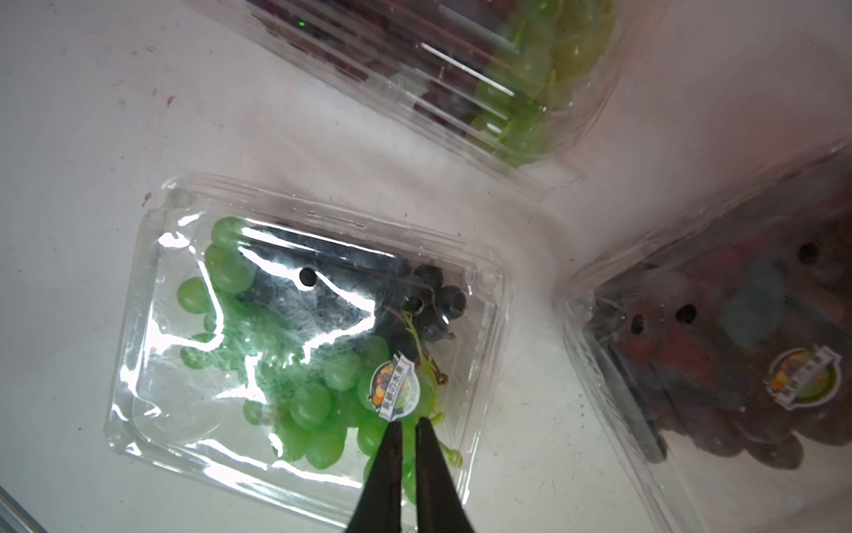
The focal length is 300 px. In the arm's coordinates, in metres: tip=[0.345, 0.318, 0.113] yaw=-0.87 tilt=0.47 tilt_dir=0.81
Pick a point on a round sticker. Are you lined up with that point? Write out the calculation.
Round sticker: at (392, 387)
Where the gripper would land: (418, 387)
Offset right in the picture ≈ -0.012 m
Offset up in the picture ≈ 0.000 m
Picture right, in the arm's axes = (cos(yaw), sin(yaw)) = (cos(-0.87), sin(-0.87)) = (0.645, -0.764)
Picture up, in the arm's axes = (-sin(yaw), cos(yaw)) = (0.764, 0.645)
Move = offset right × picture right + offset up × picture up = -0.012 × (0.645, -0.764) + 0.000 × (0.764, 0.645) = (-0.008, 0.009) m
Target = tip + move = (0.345, 0.318) + (-0.008, 0.009) = (0.337, 0.327) m
Length of the move = √((-0.008)² + 0.009²) = 0.012 m
Lined up (within 0.02 m)? 0.012 < 0.02, so yes
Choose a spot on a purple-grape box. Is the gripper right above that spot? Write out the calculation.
Purple-grape box: at (737, 345)
Where the gripper would land: (418, 387)
Offset right in the picture ≈ 0.127 m
Offset up in the picture ≈ 0.022 m
Picture right, in the arm's axes = (cos(yaw), sin(yaw)) = (cos(-0.87), sin(-0.87)) = (0.645, -0.764)
Picture up, in the arm's axes = (-sin(yaw), cos(yaw)) = (0.764, 0.645)
Move = offset right × picture right + offset up × picture up = 0.127 × (0.645, -0.764) + 0.022 × (0.764, 0.645) = (0.099, -0.083) m
Target = tip + move = (0.345, 0.318) + (0.099, -0.083) = (0.444, 0.235) m
Length of the move = √(0.099² + (-0.083)²) = 0.129 m
Lined up (within 0.02 m)? 0.129 ≥ 0.02, so no
